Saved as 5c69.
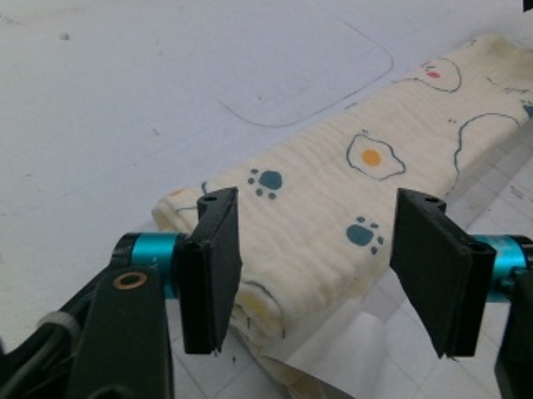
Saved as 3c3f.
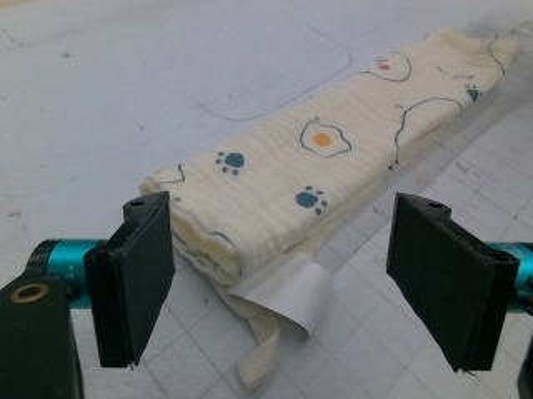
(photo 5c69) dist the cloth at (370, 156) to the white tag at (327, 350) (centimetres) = 9.1
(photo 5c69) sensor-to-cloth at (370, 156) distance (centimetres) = 16.9
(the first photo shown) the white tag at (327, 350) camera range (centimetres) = 12.1
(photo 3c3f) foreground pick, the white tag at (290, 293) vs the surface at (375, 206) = white tag at (290, 293)
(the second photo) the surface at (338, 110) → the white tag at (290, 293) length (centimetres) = 11.9
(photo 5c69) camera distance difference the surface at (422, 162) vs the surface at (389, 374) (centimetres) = 3.8
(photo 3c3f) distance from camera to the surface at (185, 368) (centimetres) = 14.1
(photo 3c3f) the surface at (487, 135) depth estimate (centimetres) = 25.7
